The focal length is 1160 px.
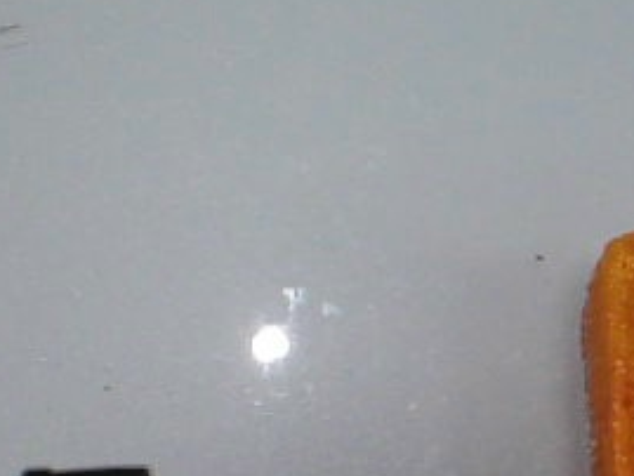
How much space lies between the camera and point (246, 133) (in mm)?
418

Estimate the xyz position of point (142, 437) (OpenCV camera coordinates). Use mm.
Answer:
(-52, 60, 354)

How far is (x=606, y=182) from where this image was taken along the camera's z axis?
1.250 ft

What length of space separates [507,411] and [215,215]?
12.3 centimetres

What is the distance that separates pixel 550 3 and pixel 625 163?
0.081 m

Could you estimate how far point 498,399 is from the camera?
34.3 cm

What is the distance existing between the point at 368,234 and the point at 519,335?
0.206ft

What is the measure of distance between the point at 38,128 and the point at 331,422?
0.168 meters

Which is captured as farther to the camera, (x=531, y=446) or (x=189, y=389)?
(x=189, y=389)

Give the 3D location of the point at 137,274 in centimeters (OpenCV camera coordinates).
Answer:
(-5.9, 1.2, 38.9)

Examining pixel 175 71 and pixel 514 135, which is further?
pixel 175 71

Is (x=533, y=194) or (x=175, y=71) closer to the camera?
(x=533, y=194)

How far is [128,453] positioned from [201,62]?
0.525 ft

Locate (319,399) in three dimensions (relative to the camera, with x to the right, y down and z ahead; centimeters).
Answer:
(0.1, 4.9, 35.2)

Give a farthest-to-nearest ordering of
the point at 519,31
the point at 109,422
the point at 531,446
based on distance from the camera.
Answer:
the point at 519,31 > the point at 109,422 > the point at 531,446

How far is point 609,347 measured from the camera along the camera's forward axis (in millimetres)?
304

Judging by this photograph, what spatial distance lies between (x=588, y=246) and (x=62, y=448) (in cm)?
17.5

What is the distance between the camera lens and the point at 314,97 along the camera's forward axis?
1.388ft

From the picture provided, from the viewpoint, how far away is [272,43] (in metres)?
0.442

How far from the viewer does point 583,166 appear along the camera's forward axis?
1.267 ft

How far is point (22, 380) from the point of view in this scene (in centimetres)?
37.2

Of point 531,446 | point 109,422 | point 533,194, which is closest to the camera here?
point 531,446

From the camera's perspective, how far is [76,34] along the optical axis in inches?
18.16
